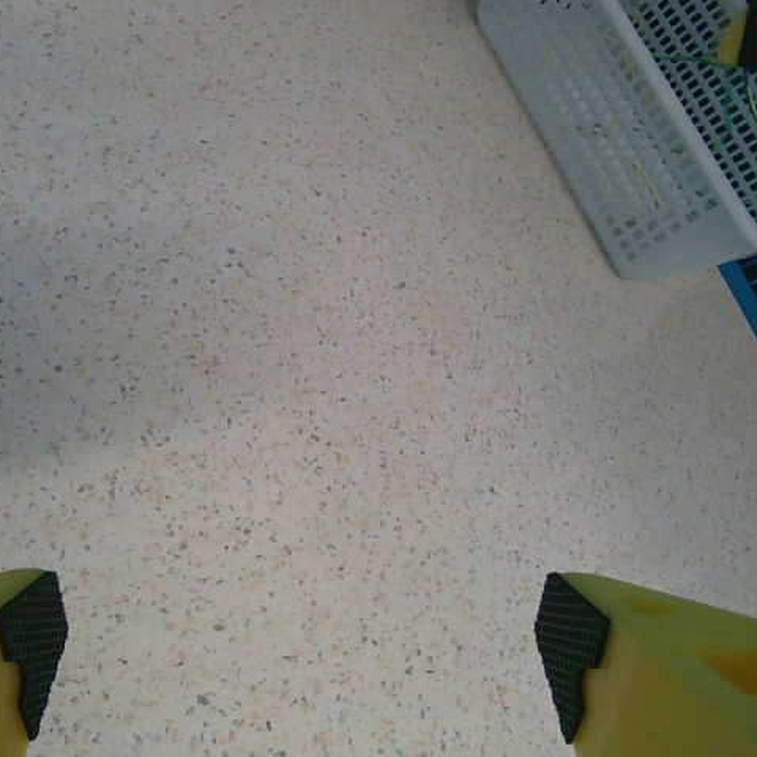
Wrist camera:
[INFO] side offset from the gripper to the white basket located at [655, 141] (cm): 23 right
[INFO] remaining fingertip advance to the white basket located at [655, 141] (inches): 14
